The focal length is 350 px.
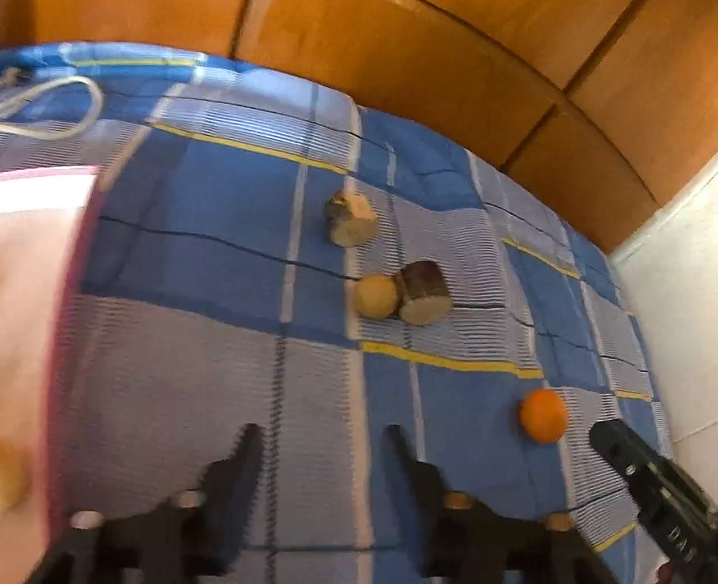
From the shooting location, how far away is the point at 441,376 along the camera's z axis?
0.685ft

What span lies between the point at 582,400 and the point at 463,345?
16.0 cm

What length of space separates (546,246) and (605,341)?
0.144 metres

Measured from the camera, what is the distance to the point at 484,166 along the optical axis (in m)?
0.401

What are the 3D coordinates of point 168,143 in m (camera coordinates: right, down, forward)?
(-0.139, -0.119, 0.219)

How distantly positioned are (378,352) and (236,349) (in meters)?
0.080

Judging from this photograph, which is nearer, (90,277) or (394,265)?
(90,277)

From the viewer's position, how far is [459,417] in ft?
0.642

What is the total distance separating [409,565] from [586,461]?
0.670 ft

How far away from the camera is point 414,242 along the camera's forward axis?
271 millimetres

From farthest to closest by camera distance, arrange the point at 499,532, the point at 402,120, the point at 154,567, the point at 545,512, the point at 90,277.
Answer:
the point at 402,120 > the point at 545,512 > the point at 90,277 > the point at 499,532 > the point at 154,567

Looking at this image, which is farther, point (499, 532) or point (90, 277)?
point (90, 277)

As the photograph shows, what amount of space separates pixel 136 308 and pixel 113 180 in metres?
0.104

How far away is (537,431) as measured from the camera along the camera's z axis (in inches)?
7.92

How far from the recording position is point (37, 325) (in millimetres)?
111

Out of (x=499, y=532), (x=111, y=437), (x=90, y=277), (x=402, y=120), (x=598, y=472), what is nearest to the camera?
(x=499, y=532)

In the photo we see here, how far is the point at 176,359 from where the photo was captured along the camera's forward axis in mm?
142

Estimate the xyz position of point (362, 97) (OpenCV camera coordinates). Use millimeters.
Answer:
(10, -236, 374)

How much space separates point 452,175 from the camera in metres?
0.330

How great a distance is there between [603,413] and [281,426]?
330 millimetres

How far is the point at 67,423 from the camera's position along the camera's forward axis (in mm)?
100

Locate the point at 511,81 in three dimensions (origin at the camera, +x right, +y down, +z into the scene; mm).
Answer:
(199, -272, 354)

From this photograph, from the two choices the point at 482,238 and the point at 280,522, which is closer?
the point at 280,522
